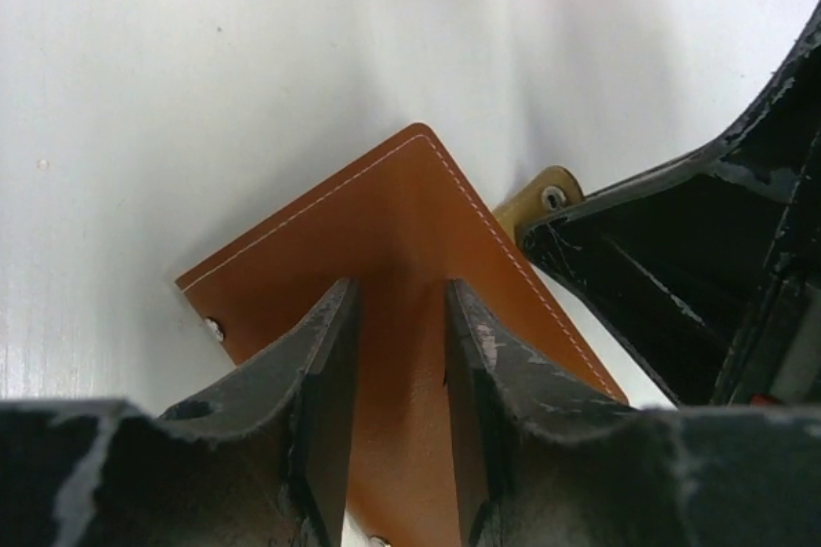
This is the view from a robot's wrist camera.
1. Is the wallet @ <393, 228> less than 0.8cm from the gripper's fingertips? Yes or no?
no
